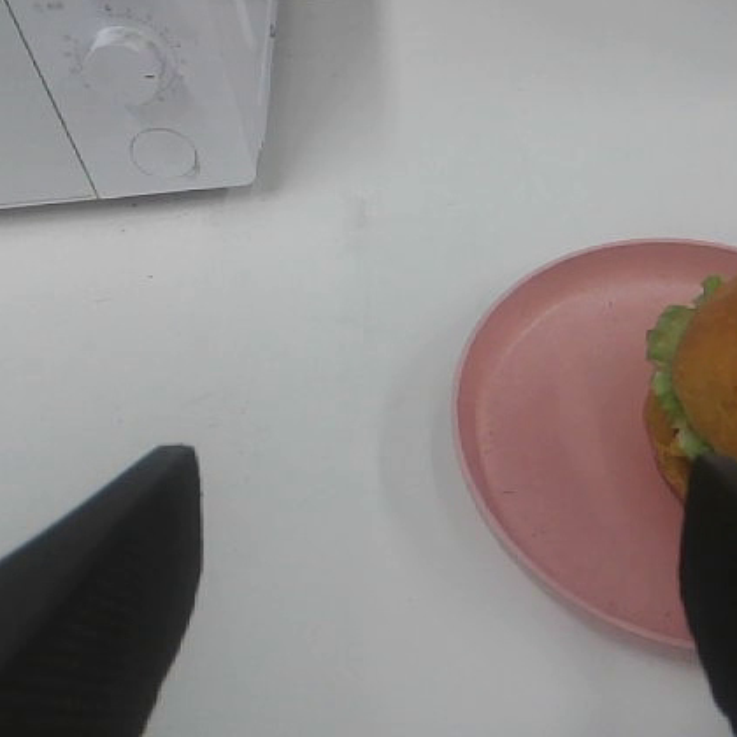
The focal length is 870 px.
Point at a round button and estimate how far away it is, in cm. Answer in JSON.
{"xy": [164, 153], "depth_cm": 49.5}
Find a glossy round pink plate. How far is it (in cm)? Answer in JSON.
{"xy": [565, 483], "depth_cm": 39.2}
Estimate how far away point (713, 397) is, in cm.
33.2
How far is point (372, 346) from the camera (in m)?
0.455
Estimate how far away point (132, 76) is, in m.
0.437
